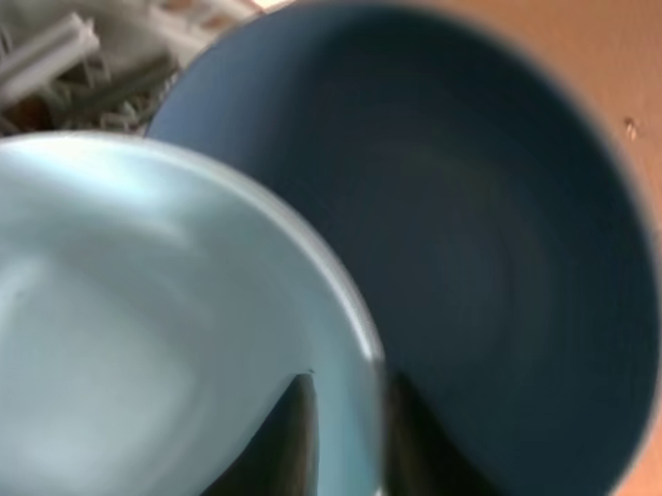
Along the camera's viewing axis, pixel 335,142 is seventeen centimetres out.
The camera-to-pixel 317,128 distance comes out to seventeen centimetres.
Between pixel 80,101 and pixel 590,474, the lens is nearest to pixel 590,474.
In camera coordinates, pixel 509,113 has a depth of thirteen centimetres.
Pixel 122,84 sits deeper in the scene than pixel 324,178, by nine centimetres.
